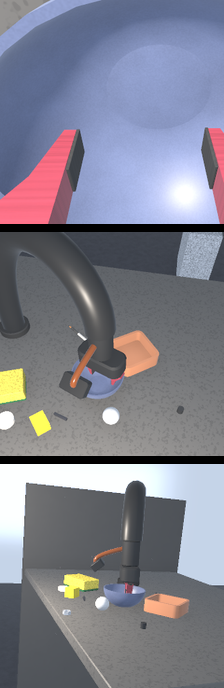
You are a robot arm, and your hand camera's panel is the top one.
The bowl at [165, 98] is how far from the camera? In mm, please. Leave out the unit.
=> 135
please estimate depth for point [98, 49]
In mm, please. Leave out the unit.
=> 119
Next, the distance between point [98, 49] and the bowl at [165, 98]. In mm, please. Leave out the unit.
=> 42
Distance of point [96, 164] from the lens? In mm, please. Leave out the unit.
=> 150
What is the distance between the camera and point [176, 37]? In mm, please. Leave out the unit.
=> 112
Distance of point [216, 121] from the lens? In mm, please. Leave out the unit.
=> 139
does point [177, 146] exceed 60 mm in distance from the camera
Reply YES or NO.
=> YES
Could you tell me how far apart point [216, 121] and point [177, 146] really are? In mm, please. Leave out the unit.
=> 27
